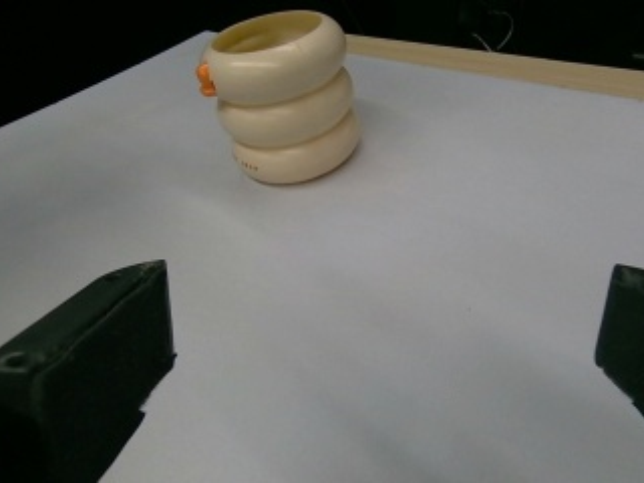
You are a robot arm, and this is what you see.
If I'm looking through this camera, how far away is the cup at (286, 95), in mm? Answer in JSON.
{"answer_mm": 283}
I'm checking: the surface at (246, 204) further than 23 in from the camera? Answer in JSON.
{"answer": false}
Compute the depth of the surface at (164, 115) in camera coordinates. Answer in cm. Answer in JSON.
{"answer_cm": 48.2}
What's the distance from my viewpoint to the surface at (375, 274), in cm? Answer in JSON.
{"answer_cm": 25.7}
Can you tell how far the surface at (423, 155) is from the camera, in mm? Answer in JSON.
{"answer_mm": 332}
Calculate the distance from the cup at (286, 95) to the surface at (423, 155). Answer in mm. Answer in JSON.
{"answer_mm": 115}
